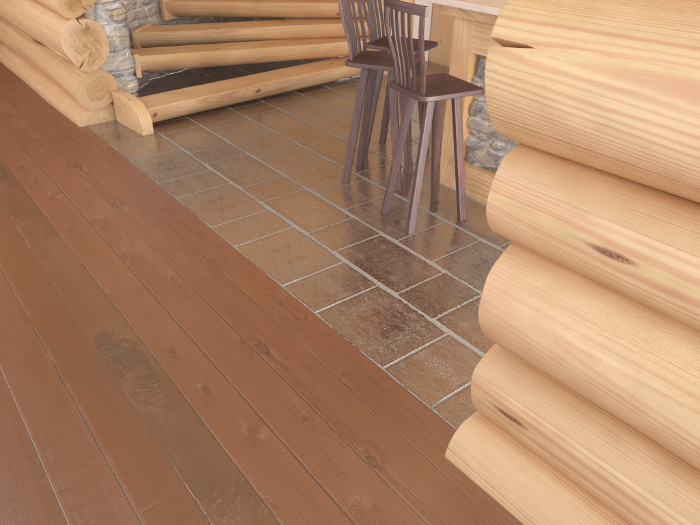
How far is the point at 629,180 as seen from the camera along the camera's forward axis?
1595 mm

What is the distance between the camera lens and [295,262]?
3447 millimetres

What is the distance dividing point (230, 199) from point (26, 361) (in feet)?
5.86

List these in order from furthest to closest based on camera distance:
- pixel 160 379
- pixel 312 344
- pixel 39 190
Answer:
pixel 39 190, pixel 312 344, pixel 160 379

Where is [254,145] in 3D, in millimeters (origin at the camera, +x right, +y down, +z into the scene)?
(-783, -957, 4978)

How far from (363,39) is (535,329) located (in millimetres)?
2933

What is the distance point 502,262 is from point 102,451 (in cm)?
162

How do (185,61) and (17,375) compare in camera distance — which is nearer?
(17,375)

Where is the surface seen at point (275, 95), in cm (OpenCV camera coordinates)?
(-76, -171, 619)

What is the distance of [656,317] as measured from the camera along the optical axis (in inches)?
62.7

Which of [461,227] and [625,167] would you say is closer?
[625,167]

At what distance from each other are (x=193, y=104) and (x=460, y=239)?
298 cm

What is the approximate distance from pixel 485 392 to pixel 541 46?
45.9 inches

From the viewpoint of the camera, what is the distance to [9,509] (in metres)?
2.06

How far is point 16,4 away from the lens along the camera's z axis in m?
5.94

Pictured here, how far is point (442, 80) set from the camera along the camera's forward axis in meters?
3.59

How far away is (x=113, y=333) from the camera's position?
2.88 m

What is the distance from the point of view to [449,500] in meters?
2.12

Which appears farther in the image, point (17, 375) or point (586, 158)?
point (17, 375)

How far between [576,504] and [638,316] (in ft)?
2.36

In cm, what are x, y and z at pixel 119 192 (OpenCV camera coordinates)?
(-159, -48, 419)

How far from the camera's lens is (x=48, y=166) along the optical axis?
4.56m

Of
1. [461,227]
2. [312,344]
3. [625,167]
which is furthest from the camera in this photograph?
[461,227]
